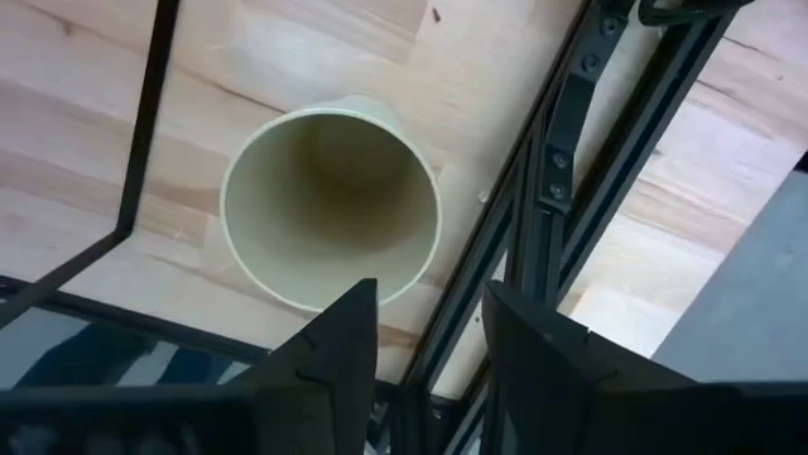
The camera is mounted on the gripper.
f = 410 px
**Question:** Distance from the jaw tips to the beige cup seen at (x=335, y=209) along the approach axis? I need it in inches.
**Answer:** Approx. 5.1 inches.

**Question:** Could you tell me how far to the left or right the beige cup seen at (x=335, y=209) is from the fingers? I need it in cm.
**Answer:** Left 4.9 centimetres.

